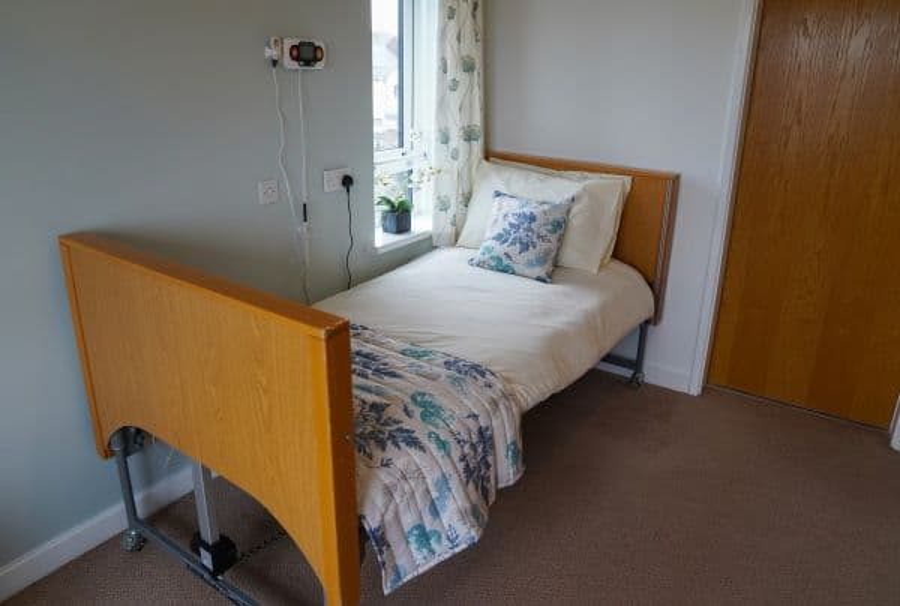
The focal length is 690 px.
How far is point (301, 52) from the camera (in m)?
2.37
